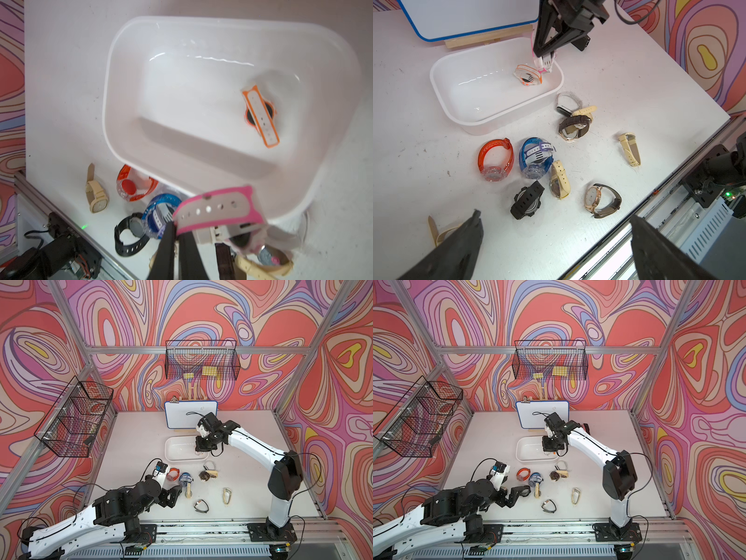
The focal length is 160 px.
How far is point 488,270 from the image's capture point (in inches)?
9.38

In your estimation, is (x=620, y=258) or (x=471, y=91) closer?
(x=620, y=258)

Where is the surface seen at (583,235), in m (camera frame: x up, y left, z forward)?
(-0.162, -0.044, 0.289)

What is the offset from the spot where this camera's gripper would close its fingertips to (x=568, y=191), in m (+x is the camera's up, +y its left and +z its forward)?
(-0.032, -0.018, 0.170)

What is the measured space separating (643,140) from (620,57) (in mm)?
283

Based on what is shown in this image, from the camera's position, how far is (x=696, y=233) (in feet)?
1.09

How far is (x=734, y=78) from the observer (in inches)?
20.74

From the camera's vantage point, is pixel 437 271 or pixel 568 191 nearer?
pixel 437 271

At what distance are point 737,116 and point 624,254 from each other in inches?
24.21

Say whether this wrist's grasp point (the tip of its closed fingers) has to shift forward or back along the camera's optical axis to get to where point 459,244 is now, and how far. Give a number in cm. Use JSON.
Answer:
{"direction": "back", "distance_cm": 2.2}

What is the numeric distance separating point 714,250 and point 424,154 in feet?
1.93

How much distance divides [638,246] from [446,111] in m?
0.30

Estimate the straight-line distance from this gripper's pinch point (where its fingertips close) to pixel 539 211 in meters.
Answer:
0.21

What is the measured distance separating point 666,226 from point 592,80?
0.37 m

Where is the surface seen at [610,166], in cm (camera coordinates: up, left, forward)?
(-5.5, -11.2, 35.5)

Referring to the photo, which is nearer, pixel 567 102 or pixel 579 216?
pixel 579 216

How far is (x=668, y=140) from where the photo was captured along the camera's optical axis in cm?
42.3

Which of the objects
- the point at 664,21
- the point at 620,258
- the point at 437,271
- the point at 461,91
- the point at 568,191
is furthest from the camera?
the point at 664,21

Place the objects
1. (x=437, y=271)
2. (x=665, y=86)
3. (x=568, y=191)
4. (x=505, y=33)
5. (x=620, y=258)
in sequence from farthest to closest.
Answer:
(x=665, y=86) > (x=505, y=33) > (x=620, y=258) > (x=568, y=191) > (x=437, y=271)

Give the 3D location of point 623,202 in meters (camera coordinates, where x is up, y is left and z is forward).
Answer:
(-0.120, -0.131, 0.330)

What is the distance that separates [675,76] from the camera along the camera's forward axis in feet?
1.79

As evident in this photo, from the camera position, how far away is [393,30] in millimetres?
370

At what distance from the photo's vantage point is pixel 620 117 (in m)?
0.42

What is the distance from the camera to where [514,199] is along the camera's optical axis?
0.28 m

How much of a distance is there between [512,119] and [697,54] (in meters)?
0.69

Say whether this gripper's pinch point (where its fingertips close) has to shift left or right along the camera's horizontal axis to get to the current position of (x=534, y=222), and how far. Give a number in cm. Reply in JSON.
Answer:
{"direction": "left", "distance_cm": 4.3}

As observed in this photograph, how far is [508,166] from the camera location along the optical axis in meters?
0.28
